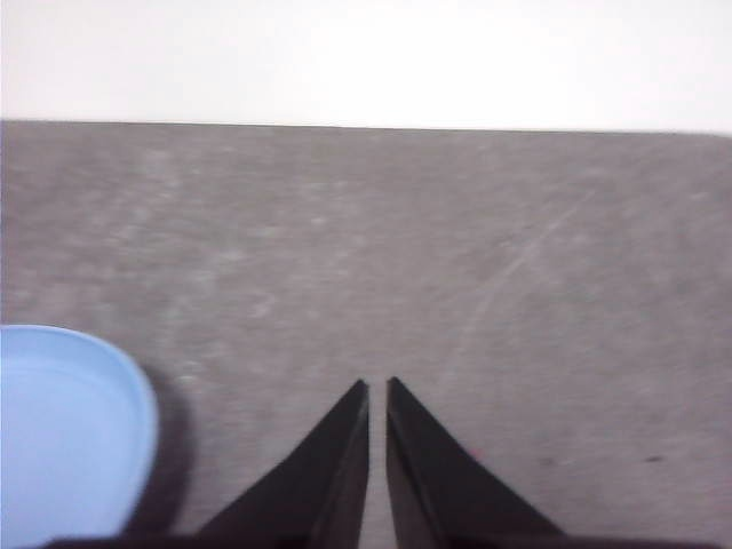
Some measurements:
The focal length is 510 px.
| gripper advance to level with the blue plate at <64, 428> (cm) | 10.9 |
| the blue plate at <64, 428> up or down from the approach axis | down |
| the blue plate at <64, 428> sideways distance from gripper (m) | 0.156 left |
